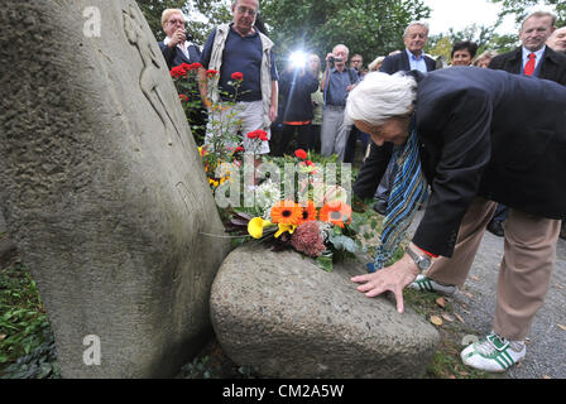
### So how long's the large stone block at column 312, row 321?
0.76 m

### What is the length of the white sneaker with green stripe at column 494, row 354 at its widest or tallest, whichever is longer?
0.29 m

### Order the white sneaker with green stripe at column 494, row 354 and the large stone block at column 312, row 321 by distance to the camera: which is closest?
The large stone block

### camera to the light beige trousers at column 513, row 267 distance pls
1.45 m

